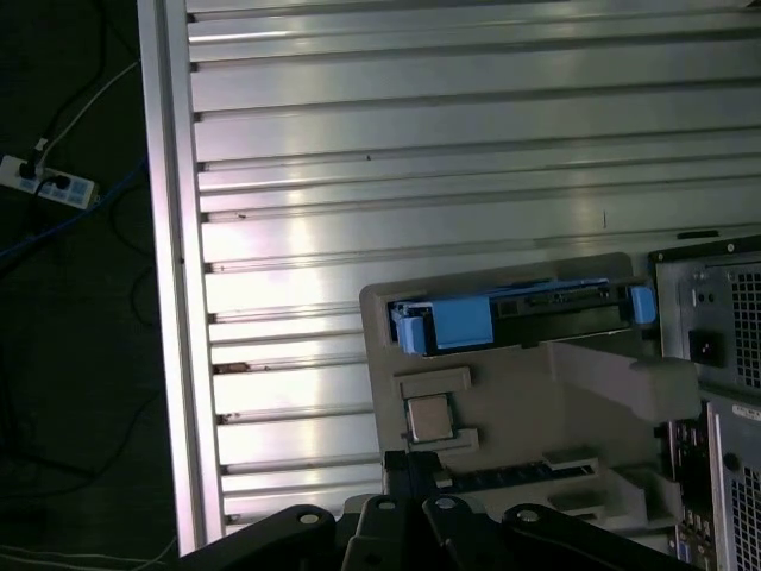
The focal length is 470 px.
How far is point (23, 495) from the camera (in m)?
1.17
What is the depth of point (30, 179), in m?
1.16
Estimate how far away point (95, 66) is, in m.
1.19
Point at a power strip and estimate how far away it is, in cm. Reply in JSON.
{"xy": [80, 193], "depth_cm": 117.1}
